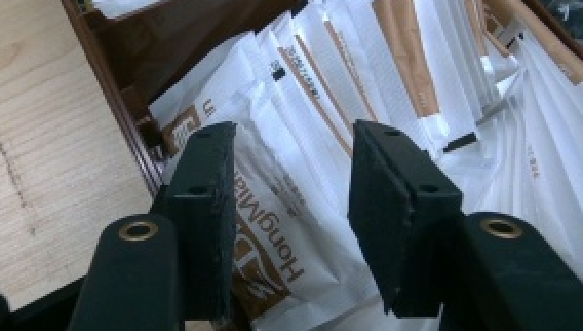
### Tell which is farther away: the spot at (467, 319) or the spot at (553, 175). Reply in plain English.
The more distant is the spot at (553, 175).

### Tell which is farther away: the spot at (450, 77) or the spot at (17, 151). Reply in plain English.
The more distant is the spot at (17, 151).

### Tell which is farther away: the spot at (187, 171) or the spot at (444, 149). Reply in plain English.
The more distant is the spot at (444, 149).

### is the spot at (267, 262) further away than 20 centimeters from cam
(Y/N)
N

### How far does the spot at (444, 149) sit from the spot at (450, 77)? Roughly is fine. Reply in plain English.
2 centimeters

